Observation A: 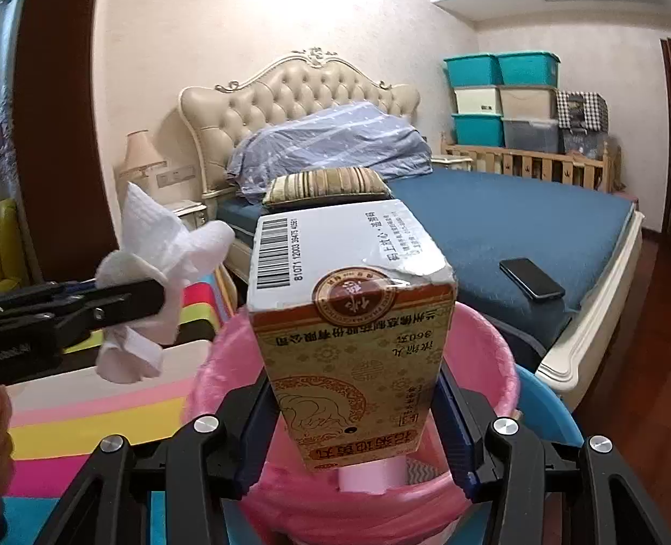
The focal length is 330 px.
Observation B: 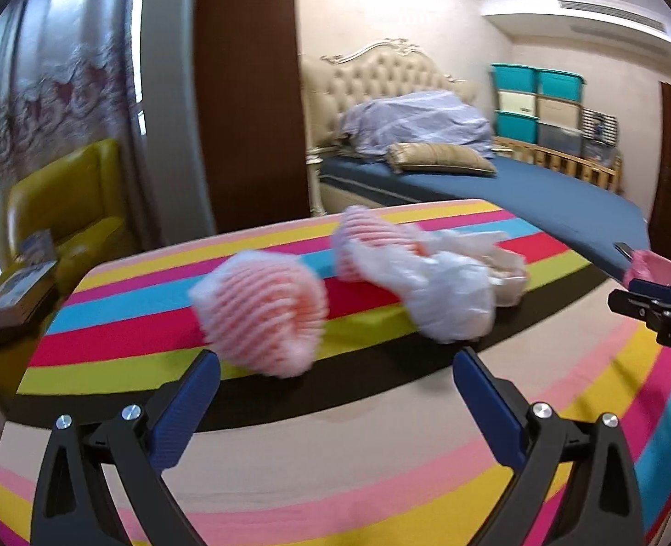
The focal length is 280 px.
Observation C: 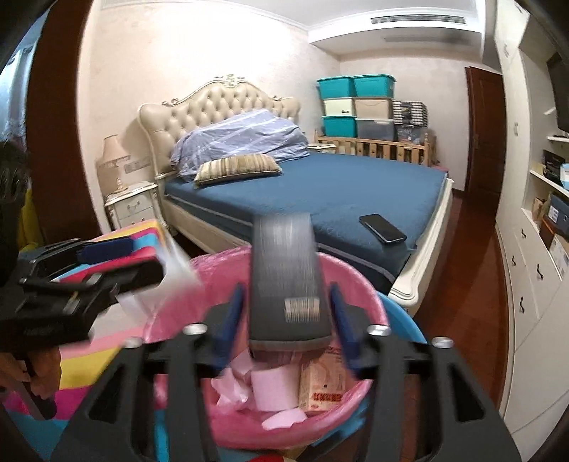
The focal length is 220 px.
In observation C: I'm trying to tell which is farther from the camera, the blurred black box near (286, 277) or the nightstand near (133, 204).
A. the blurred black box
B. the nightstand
B.
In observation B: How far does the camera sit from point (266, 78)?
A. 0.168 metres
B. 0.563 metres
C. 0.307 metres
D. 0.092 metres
B.
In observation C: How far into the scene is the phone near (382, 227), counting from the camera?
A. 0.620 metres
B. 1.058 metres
A.
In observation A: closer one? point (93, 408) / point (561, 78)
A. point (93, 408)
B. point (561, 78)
A.
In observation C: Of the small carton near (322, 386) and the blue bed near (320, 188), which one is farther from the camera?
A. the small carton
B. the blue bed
B.
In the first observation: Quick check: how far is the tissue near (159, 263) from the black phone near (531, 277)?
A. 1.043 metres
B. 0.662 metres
B.
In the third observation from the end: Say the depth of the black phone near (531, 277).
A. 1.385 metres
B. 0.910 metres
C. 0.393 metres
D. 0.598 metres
D.
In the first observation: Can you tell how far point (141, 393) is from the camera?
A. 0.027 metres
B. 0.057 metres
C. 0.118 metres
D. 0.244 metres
D.
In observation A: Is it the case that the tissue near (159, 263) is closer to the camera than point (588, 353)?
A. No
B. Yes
B.
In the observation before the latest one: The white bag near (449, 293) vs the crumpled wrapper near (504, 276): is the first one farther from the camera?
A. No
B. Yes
A.
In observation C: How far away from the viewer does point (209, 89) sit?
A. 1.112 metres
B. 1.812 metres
B.
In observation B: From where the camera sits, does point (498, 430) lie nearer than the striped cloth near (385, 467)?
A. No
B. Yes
B.
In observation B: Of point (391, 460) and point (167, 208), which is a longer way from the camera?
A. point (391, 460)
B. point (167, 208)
B.
